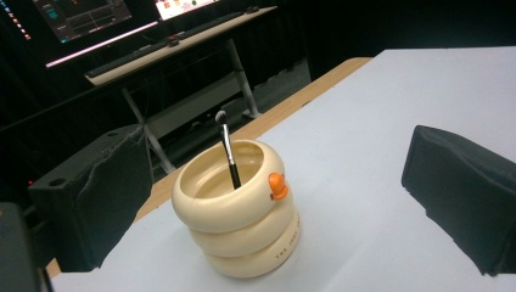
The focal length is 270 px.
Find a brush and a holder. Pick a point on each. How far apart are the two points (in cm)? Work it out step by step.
Brush: pixel (228, 149), depth ≈ 25.5 cm
Holder: pixel (240, 211), depth ≈ 20.1 cm
Gap in the image plane ≈ 4.9 cm
Depth gap = 25.5 - 20.1 = 5.4 cm
Distance = √(gap in the image plane² + depth gap²) = √(4.9² + 5.4²) = 7.3 cm
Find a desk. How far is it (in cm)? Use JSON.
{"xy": [183, 48], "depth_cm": 112.9}
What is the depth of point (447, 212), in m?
0.07
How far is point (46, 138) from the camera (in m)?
1.34
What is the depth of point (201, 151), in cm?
190.3
